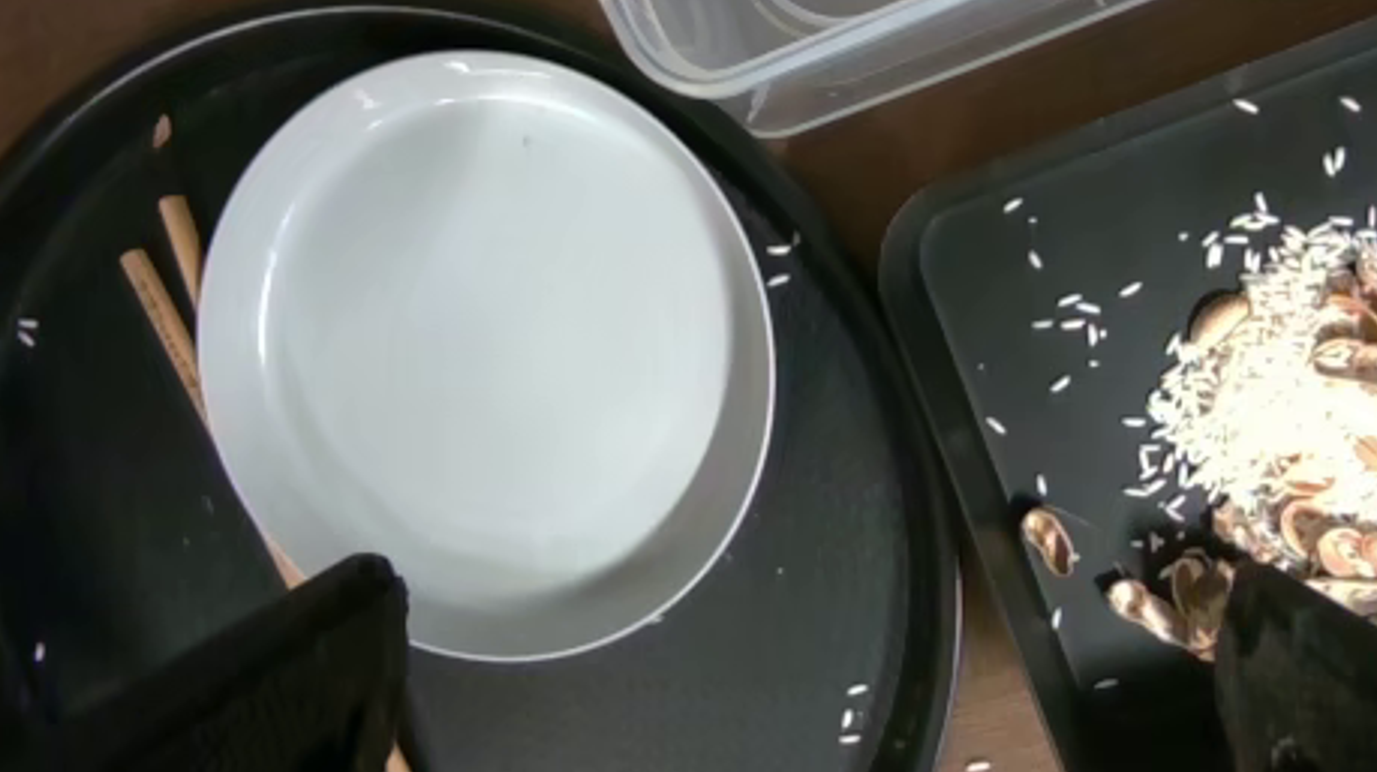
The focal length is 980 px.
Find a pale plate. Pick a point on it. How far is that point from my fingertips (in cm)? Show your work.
Where the fingertips would meet: at (804, 610), depth ≈ 9.5 cm
Pale plate: at (491, 340), depth ≈ 31.2 cm
Forward = object depth − fingertip depth = 31.2 − 9.5 = 21.7 cm
Right of the fingertips ≈ -10.1 cm
Down from the fingertips ≈ -0.7 cm
Straight-line distance = √(forward² + right² + down²) = √(21.7² + (-10.1)² + (-0.7)²) = 23.9 cm
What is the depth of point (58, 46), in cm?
33.3
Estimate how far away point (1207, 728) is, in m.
0.28
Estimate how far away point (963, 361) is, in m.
0.29
